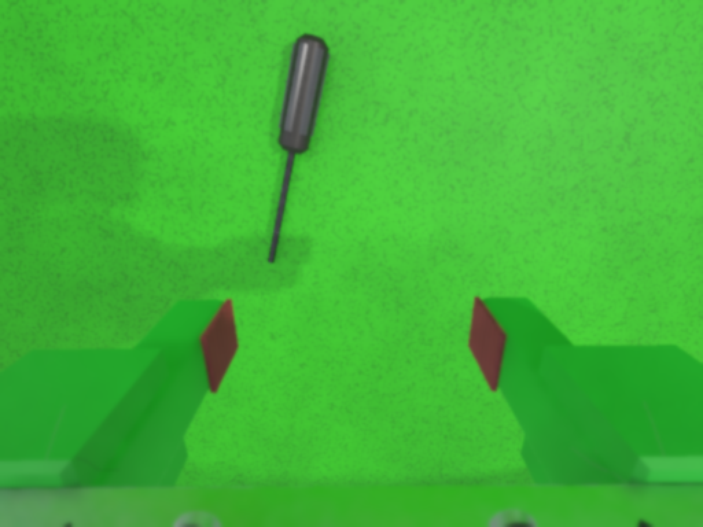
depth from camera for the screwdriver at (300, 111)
Around 17.6 cm.
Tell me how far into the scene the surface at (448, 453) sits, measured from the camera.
Estimated at 26.7 cm.
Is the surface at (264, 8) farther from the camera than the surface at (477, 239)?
no
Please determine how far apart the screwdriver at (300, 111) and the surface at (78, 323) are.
Approximately 20.2 cm.
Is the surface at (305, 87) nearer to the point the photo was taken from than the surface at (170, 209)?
yes
